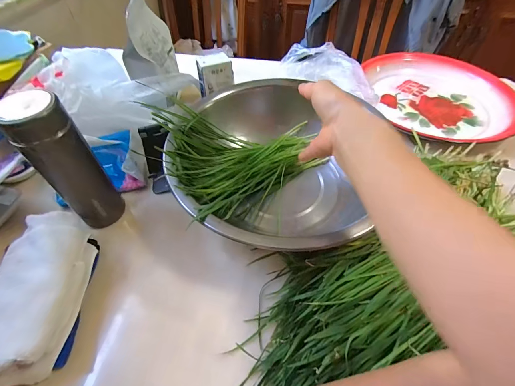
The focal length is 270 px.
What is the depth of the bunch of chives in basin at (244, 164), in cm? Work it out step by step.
Edges: (141, 104), (327, 160)
Physical size ~ 31.0 cm
Size in the image = sqrt((327 - 141)**2 + (160 - 104)**2) = 194 px
Depth = focal length * physical size / size in the image = 270 * 31.0 / 194 = 43.1 cm
